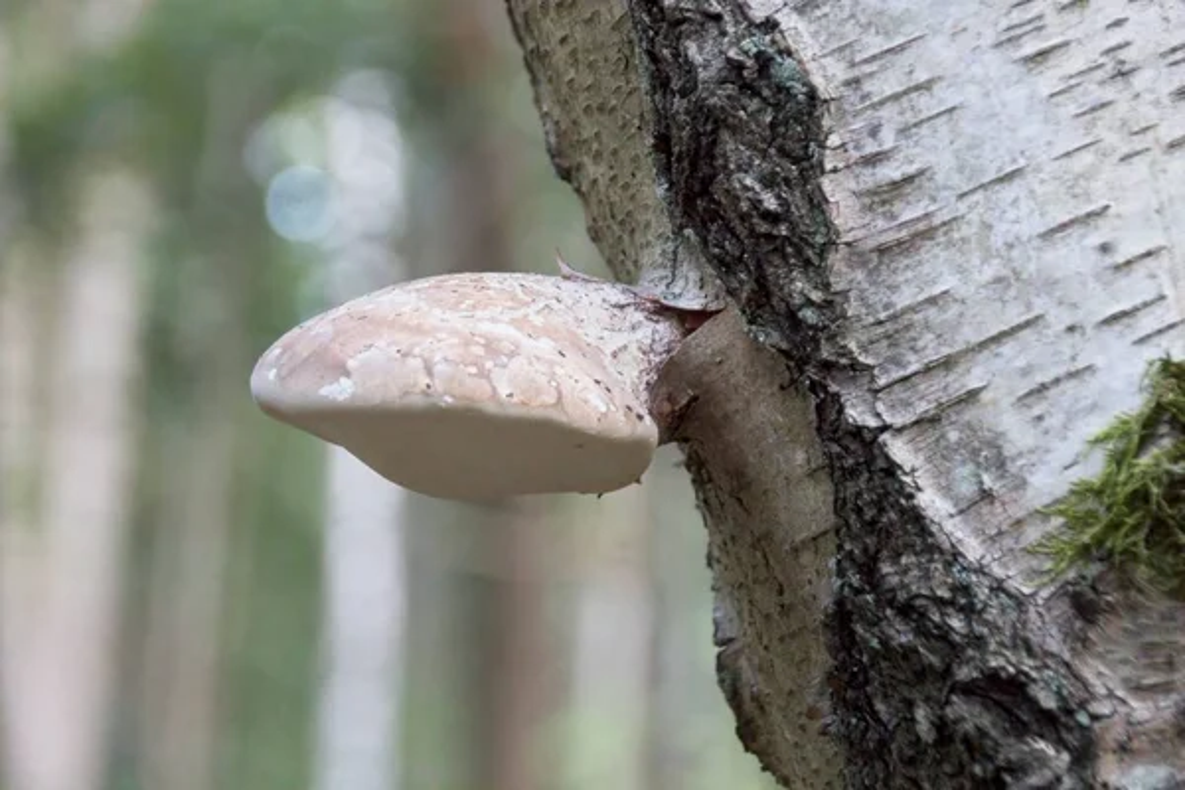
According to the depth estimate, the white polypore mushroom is 47.6 cm from the camera.
